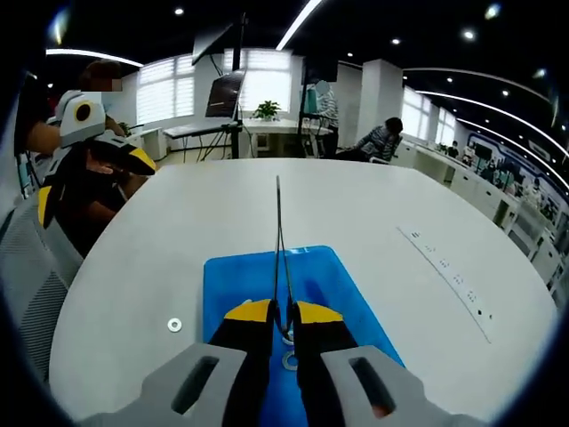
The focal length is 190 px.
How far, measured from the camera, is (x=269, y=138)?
3102mm

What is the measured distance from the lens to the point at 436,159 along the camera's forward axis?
2.277 meters

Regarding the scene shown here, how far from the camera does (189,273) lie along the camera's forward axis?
0.201 metres

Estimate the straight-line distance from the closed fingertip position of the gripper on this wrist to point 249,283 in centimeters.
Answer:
6.4

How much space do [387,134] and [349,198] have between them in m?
1.785

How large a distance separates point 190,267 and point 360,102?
4.777 meters

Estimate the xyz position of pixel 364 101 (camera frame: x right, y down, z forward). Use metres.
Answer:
(1.816, -2.646, 3.455)

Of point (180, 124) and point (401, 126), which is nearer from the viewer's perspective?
point (401, 126)

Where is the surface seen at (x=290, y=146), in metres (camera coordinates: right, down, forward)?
(0.066, -1.081, 2.739)

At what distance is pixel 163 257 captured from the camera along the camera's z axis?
214mm

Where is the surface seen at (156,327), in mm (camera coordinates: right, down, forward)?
(-131, 112, 131)

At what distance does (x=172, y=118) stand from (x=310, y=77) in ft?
11.909

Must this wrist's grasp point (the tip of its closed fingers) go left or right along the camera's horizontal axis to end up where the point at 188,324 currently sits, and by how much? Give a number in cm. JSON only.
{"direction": "left", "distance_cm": 9.9}

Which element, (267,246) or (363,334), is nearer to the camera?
(363,334)

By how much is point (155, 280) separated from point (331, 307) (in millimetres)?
206

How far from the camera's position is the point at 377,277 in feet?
0.709

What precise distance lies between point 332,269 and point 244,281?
85 millimetres

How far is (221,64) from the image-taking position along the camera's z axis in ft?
9.645

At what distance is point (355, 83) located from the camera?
357.9 centimetres

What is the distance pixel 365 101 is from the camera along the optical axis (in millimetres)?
3421

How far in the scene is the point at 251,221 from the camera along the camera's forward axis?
1.006ft

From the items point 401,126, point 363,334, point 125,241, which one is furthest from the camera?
point 401,126

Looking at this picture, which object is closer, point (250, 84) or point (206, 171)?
point (206, 171)

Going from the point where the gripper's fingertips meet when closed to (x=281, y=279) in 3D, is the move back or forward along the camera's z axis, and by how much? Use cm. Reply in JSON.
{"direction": "forward", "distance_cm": 6.1}

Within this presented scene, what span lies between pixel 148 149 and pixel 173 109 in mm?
1152

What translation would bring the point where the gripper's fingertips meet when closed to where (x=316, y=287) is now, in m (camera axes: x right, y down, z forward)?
(0.029, 0.015, 0.067)

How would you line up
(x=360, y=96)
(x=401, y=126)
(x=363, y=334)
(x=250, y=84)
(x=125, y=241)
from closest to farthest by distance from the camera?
1. (x=363, y=334)
2. (x=125, y=241)
3. (x=401, y=126)
4. (x=250, y=84)
5. (x=360, y=96)
